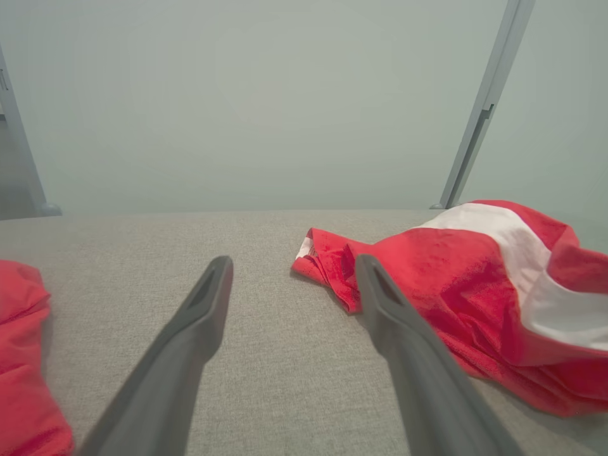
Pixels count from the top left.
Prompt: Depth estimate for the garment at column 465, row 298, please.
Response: roughly 0.230 m

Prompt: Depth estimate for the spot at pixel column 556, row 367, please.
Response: roughly 0.197 m

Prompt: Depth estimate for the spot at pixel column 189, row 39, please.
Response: roughly 0.559 m

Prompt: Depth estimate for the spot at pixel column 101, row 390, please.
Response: roughly 0.184 m

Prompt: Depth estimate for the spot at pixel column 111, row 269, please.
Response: roughly 0.285 m

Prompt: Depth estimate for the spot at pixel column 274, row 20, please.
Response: roughly 0.574 m

